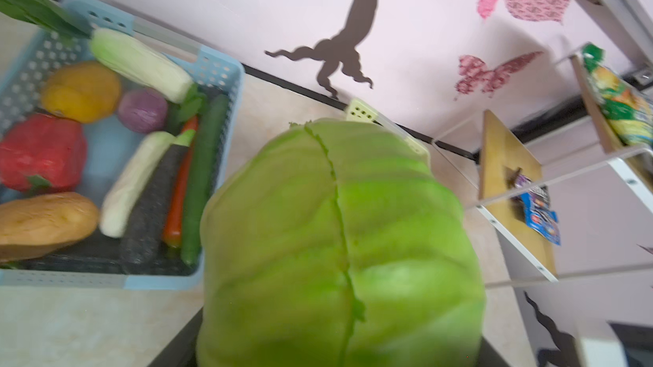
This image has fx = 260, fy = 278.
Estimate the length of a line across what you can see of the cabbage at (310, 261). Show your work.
True size ≈ 7.1 cm
Edges: (205, 261), (478, 261)
Size in pixels = 478 − 205 = 273 px
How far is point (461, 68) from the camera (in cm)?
59.2
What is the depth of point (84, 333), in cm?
26.7
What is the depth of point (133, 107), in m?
0.329
